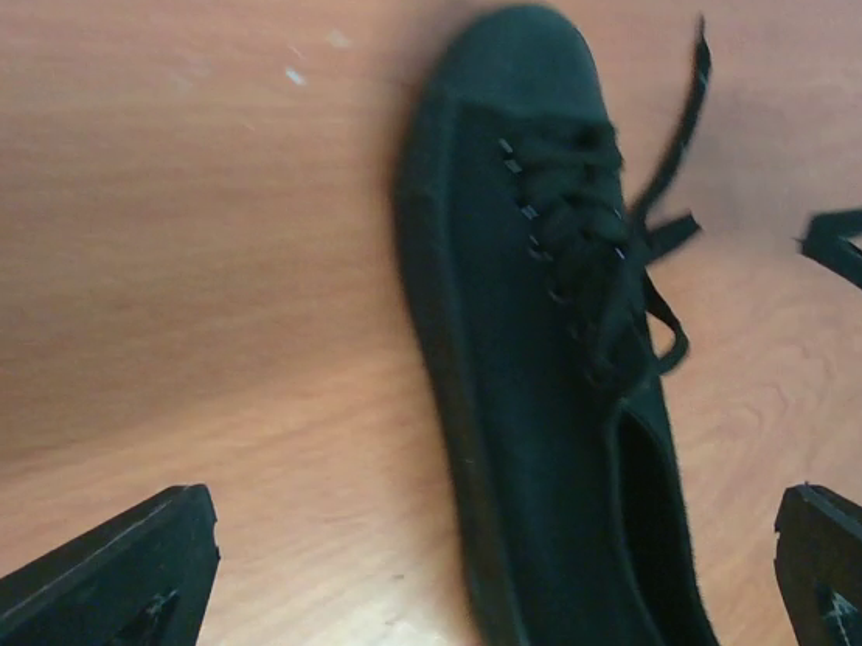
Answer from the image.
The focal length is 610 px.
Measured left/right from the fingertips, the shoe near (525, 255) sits 0.4 inches to the right.
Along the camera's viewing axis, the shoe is 7.8 inches out.
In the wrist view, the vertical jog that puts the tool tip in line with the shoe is 0.1 inches up.
